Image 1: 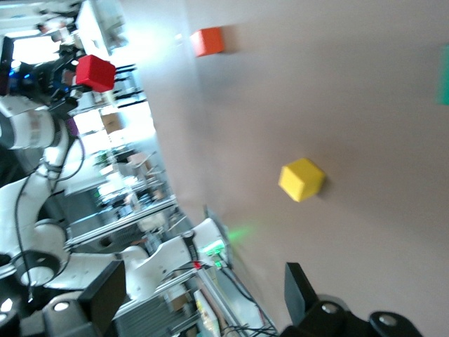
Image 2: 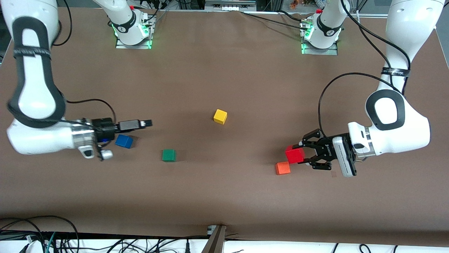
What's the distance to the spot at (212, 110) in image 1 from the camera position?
0.734 meters
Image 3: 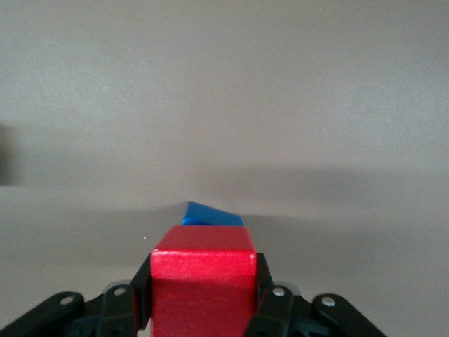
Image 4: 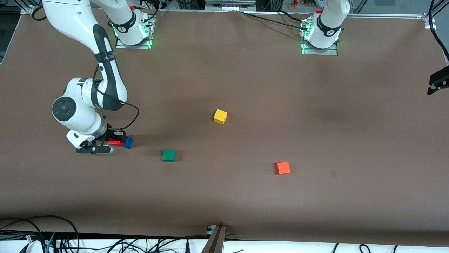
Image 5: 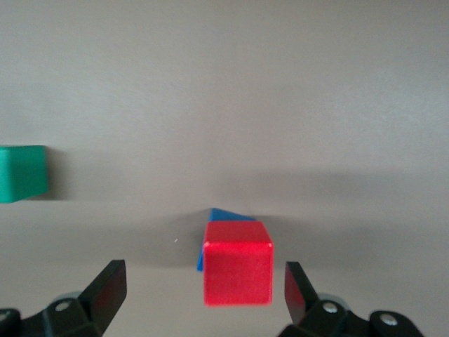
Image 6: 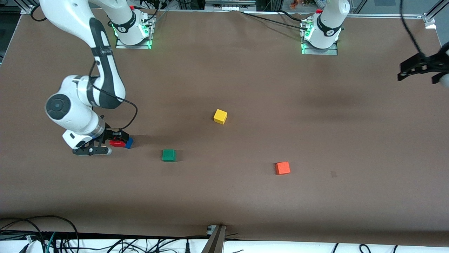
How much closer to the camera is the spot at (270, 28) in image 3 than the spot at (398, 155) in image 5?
0.057 meters
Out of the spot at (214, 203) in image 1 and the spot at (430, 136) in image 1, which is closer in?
The spot at (430, 136) in image 1
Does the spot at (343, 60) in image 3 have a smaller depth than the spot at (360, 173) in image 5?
Yes
